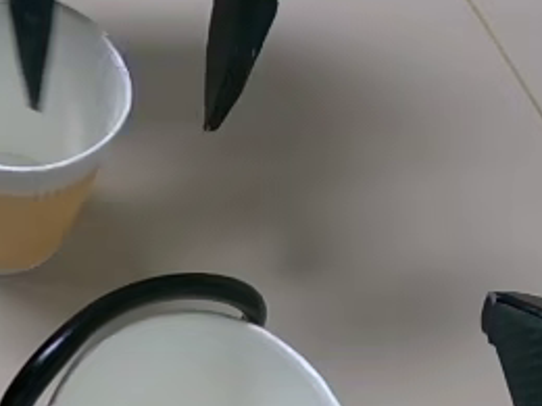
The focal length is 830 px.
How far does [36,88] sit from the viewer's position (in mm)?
261

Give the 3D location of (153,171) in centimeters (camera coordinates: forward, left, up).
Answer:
(34.7, 5.0, 1.3)

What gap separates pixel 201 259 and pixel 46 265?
0.06 m

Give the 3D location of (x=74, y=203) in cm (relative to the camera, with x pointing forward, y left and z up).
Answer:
(27.3, 6.6, 0.0)

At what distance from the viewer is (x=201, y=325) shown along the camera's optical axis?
20.1 centimetres

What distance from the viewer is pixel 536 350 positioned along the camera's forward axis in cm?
9.9

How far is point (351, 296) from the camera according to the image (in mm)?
353

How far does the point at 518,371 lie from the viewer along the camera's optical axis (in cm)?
10.3

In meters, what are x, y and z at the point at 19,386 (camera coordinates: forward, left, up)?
(0.168, 0.053, -0.039)

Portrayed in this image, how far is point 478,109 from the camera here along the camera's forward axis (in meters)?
0.45

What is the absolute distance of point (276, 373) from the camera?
207 millimetres

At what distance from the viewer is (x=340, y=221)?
373 mm

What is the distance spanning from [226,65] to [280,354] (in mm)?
108

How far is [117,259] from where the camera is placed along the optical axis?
0.32m
